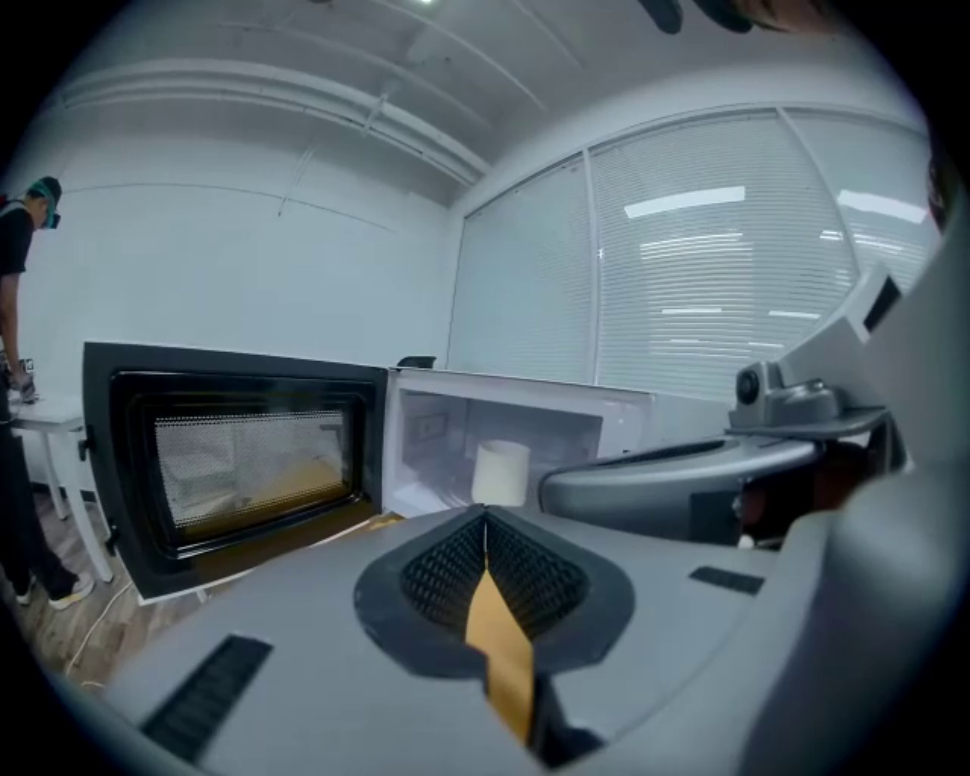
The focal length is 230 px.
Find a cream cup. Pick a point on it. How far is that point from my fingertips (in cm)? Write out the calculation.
Where the fingertips would meet: pixel (500, 494), depth ≈ 11.0 cm
Cream cup: pixel (502, 470), depth ≈ 32.1 cm
Forward = object depth - fingertip depth = 32.1 - 11.0 = 21.1 cm
Right of the fingertips ≈ 1.8 cm
Down from the fingertips ≈ 6.5 cm
Total distance = √(forward² + right² + down²) = √(21.1² + 1.8² + 6.5²) = 22.2 cm
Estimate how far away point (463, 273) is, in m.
1.772
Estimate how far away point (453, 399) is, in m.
0.550
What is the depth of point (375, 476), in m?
0.327
